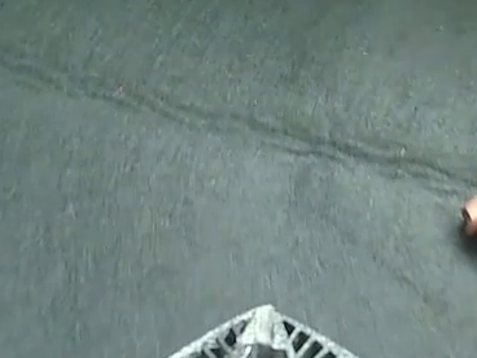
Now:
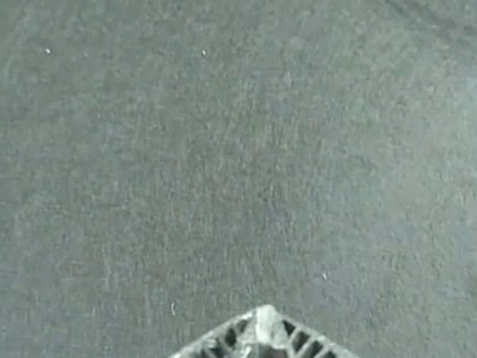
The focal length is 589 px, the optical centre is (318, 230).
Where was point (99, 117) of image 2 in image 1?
out of view
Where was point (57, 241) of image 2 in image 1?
out of view
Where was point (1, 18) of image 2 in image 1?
out of view
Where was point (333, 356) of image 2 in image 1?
on the gripper
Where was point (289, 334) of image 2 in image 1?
on the gripper
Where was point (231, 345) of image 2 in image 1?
on the gripper
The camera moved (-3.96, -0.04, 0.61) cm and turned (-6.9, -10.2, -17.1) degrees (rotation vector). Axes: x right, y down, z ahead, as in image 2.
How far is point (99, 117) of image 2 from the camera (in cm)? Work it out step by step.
Match in image 1: out of view, so can't triangulate
Depth by eye ≈ 25.9 cm
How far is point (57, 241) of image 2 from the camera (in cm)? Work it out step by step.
Match in image 1: out of view, so can't triangulate
Depth by eye ≈ 24.2 cm
